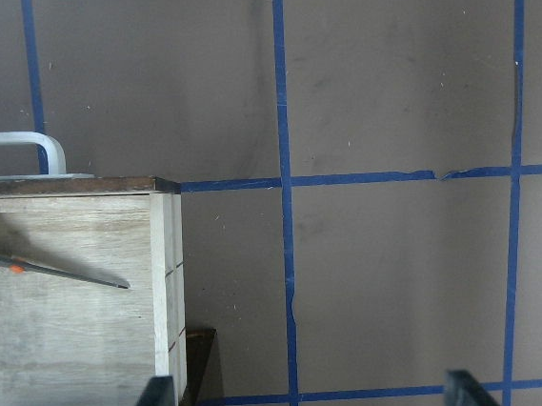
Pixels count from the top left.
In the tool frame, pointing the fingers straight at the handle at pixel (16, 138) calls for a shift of 19cm to the left and 10cm up.
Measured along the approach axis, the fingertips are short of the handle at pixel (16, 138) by 15cm.
